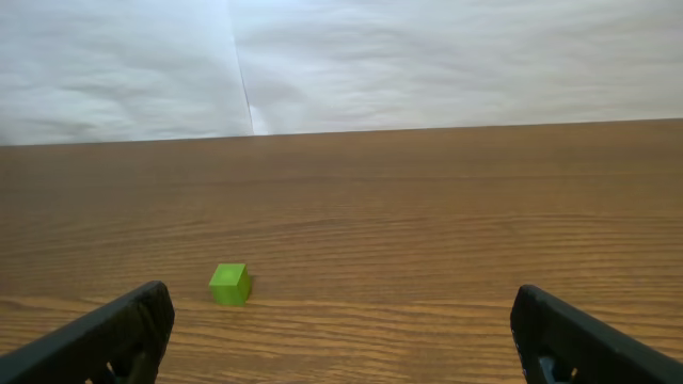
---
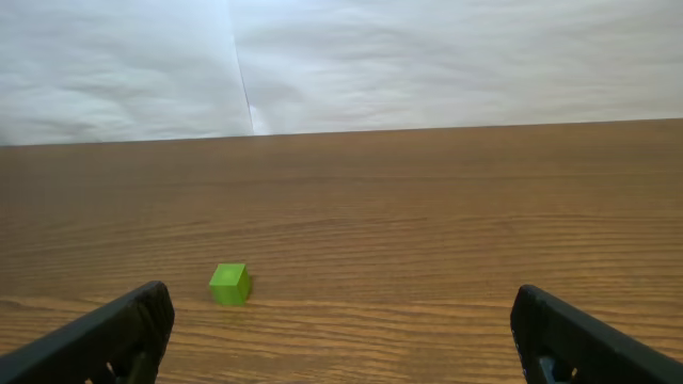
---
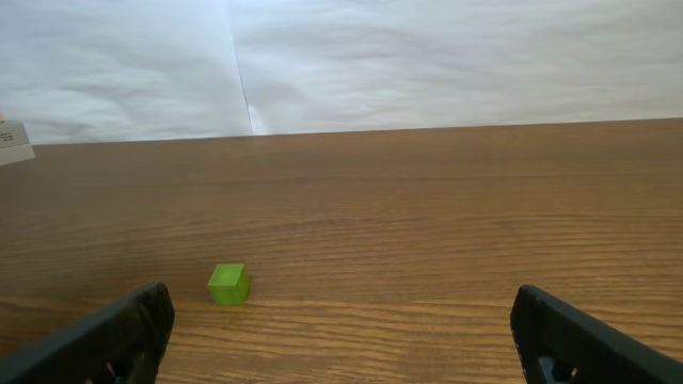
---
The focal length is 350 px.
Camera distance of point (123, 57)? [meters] 0.596 m.
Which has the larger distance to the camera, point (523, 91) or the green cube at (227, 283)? Point (523, 91).
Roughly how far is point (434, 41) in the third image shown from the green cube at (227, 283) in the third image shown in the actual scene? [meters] 0.467 m.
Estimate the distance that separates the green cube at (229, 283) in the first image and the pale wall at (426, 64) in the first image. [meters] 0.452 m.
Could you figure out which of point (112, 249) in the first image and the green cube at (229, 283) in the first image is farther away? Point (112, 249) in the first image.
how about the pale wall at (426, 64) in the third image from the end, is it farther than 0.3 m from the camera Yes.
